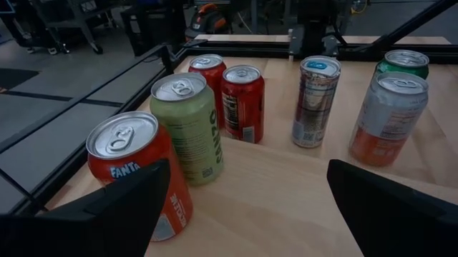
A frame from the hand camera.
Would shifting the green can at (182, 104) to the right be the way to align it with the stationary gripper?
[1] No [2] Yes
2
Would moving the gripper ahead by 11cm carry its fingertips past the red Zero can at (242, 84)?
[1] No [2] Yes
1
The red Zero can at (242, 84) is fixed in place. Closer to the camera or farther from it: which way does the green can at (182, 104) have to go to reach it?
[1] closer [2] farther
2
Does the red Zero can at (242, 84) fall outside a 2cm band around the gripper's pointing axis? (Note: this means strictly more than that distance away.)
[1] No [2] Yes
1
